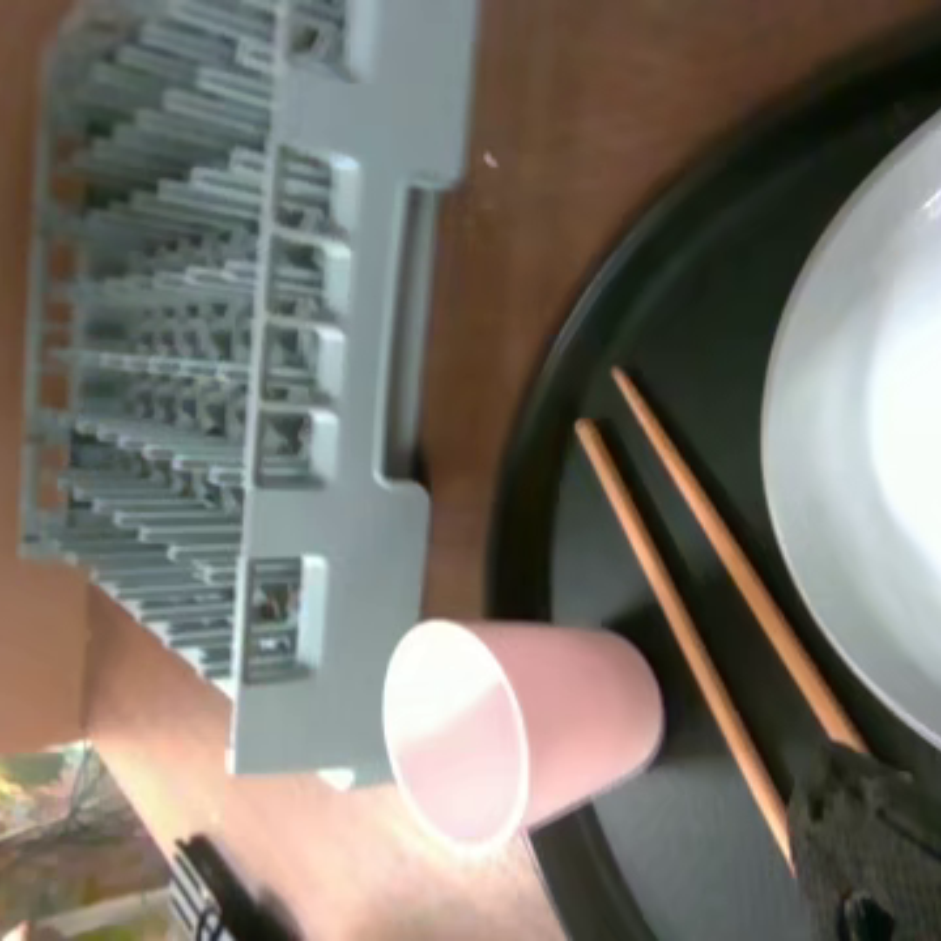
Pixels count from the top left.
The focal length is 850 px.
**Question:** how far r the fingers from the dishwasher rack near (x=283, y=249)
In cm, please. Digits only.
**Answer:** 33.1

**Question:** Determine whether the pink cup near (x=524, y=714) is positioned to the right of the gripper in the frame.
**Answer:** Yep.

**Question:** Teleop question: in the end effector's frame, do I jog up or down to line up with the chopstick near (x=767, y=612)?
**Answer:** down

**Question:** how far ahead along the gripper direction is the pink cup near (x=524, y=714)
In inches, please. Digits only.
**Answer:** 5.5

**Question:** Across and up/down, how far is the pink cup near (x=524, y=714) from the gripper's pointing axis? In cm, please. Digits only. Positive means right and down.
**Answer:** [4.3, 11.1]

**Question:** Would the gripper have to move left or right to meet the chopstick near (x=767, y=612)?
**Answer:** right

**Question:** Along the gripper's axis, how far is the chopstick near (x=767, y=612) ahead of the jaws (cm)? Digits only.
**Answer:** 16.7

